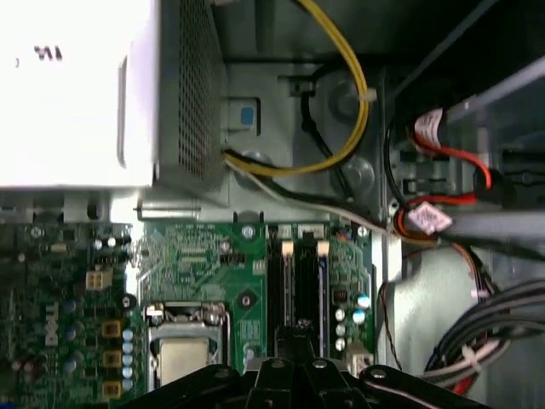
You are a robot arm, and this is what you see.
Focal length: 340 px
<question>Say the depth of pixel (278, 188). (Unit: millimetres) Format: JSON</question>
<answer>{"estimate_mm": 207}</answer>
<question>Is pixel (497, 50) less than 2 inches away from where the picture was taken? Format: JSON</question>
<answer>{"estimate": false}</answer>
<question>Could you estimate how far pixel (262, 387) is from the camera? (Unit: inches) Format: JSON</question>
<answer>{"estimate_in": 3.6}</answer>
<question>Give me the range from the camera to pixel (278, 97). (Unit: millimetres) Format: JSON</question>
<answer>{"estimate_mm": 229}</answer>
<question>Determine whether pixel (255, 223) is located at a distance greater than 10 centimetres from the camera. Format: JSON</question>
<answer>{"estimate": true}</answer>
